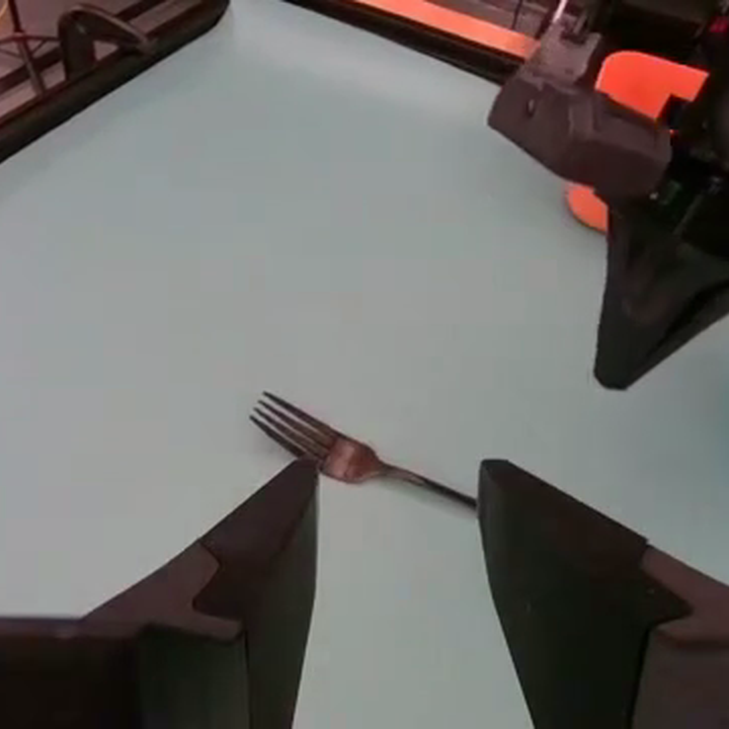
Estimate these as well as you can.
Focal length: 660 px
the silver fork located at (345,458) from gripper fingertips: 227 millimetres
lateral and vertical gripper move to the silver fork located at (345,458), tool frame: 6 millimetres left, 101 millimetres down
